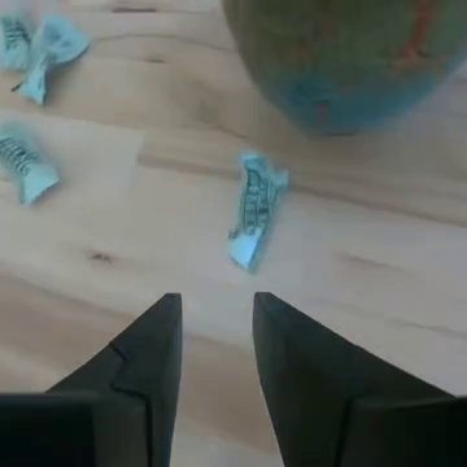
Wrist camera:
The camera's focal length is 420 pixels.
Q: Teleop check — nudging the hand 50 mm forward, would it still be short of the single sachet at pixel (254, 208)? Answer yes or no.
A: yes
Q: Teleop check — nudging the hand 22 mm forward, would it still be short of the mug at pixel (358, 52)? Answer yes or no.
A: yes
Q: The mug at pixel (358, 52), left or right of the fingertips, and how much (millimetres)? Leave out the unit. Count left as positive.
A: -45
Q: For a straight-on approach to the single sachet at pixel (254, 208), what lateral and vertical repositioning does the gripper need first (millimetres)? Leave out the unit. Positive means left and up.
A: (-25, 0)
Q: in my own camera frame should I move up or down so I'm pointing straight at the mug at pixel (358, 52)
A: up
